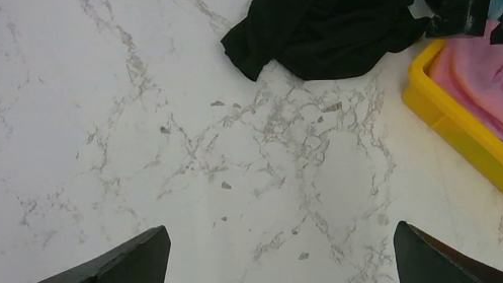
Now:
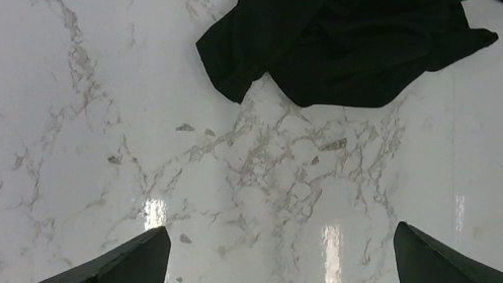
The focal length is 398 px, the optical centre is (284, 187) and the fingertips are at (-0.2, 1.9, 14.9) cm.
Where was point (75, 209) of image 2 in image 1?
[136, 169]
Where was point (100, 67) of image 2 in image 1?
[150, 67]
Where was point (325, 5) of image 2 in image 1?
[309, 11]
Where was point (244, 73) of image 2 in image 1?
[258, 57]
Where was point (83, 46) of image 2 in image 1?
[137, 54]
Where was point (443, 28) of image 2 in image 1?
[396, 17]
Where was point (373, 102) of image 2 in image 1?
[357, 72]
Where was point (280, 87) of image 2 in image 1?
[286, 67]
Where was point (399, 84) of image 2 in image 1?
[373, 58]
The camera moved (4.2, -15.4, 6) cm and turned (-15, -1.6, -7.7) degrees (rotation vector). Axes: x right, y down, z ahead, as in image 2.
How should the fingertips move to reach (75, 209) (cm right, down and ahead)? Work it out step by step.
Same point in image 1: (136, 169)
Lens distortion: small
With the camera's turn undone = (136, 169) rotated by (15, 1.6, 7.7) degrees = (152, 42)
Parallax in y = 42 - 209 = -167 px
Pixels from centre = 42 - 187 = -145 px
Depth = (focal length * move down - pixels from centre * move ahead) / parallax = (398 * (-15.4) - (-145) * 6) / (-167) = (-6129.2 - (-870)) / (-167) = -5259.2 / (-167) = 31.5 cm
Right of the camera: about -16.7 cm
Down from the camera: about 1.8 cm
From the fingertips = (right, down, depth) - fingertips = (-16.7, 1.8, 31.5) - (-0.2, 1.9, 14.9) = (-16.5, -0.1, 16.6) cm
Between the fingers? no
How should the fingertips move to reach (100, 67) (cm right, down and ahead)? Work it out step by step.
Same point in image 1: (150, 67)
Lens distortion: small
With the camera's turn undone = (150, 67) rotated by (15, 1.6, 7.7) degrees = (172, -77)
Parallax in y = -77 - 67 = -144 px
Pixels from centre = -77 - 187 = -264 px
Depth = (focal length * move down - pixels from centre * move ahead) / parallax = (398 * (-15.4) - (-264) * 6) / (-144) = (-6129.2 - (-1584)) / (-144) = -4545.2 / (-144) = 31.6 cm
Right of the camera = (x - centre x) * depth / focal length = (100 - 284) * 31.6 / 398 = -14.6 cm
Down from the camera = (y - centre y) * depth / focal length = (67 - 187) * 31.6 / 398 = -9.5 cm
From the fingertips = (right, down, depth) - fingertips = (-14.6, -9.5, 31.6) - (-0.2, 1.9, 14.9) = (-14.4, -11.4, 16.7) cm
Between the fingers? no
